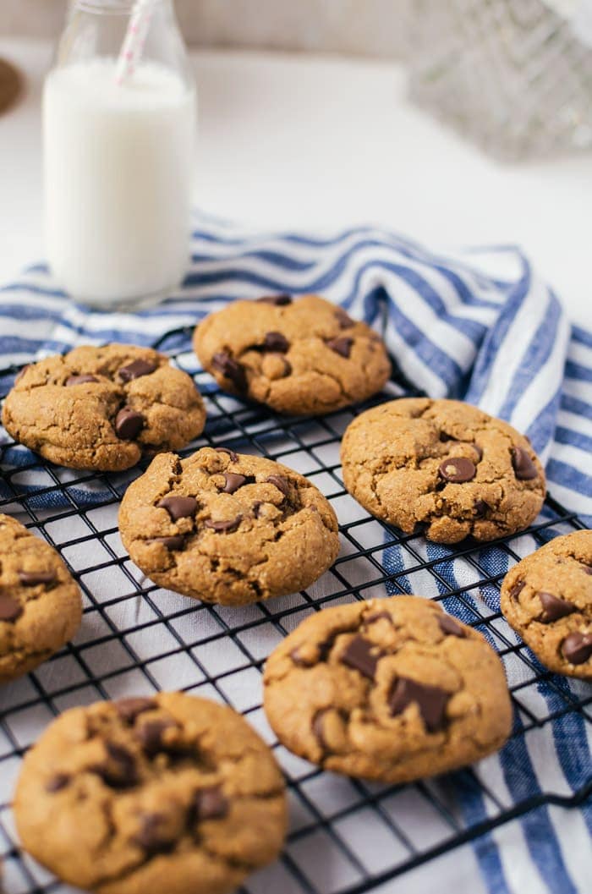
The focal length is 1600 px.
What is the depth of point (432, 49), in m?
0.902
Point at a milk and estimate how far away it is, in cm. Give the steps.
Location: (118, 182)
Edges: (112, 60), (120, 304)
Apparent size = √((120 - 112)² + (304 - 60)²) = 244 px
Real size ≈ 10.6 cm
Distance from the camera = focal length · real size / apparent size = 1600 · 10.6 / 244 = 69.5 cm
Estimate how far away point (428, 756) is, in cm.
47.6
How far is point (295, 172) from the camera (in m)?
0.881
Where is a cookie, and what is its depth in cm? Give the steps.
Location: (387, 691)
Edges: (264, 682), (509, 700)
Apparent size = √((509 - 264)² + (700 - 682)²) = 246 px
Real size ≈ 7.5 cm
Distance from the camera = focal length · real size / apparent size = 1600 · 7.5 / 246 = 48.8 cm
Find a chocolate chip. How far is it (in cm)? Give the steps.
Location: (422, 699)
Edges: (392, 688), (445, 714)
Apparent size = √((445 - 392)² + (714 - 688)²) = 59 px
Real size ≈ 1.7 cm
Distance from the camera = focal length · real size / apparent size = 1600 · 1.7 / 59 = 46.1 cm
